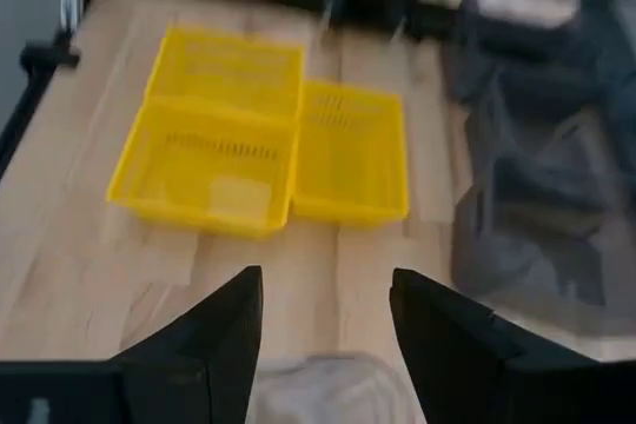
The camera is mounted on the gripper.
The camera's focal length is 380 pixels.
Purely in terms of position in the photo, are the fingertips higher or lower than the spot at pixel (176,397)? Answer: Higher.
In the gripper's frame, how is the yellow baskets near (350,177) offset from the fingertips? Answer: Right by 5.1 cm, then down by 5.8 cm, then forward by 32.5 cm.
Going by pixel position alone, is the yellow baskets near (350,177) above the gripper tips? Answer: Yes.
